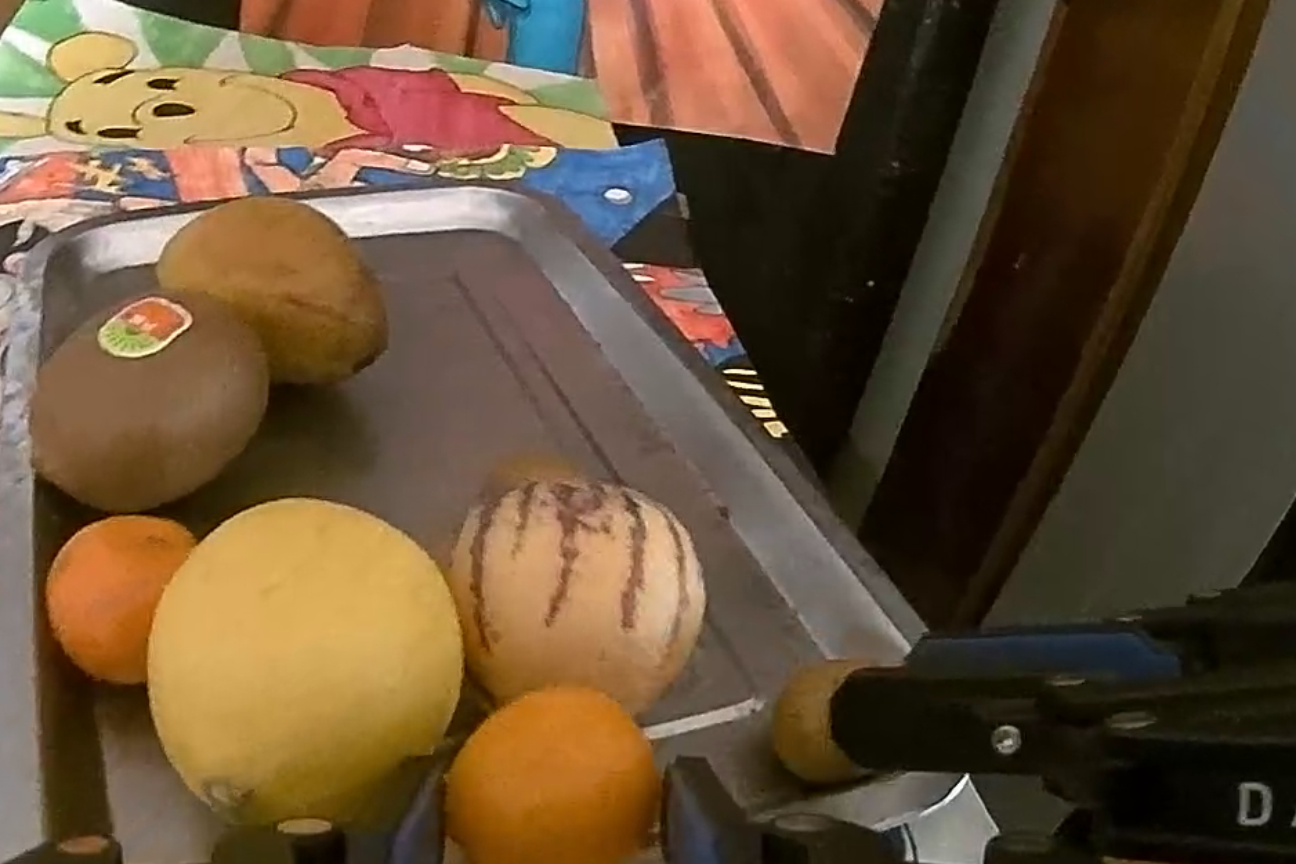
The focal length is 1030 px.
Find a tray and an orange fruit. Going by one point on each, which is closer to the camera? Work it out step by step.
Tray: pixel (524, 343), depth: about 32.6 cm
Orange fruit: pixel (554, 785), depth: about 14.0 cm
Comparison: 14.0 < 32.6
Closer: orange fruit
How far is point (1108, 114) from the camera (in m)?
0.73
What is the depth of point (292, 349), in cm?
26.5
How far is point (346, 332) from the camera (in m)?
0.27
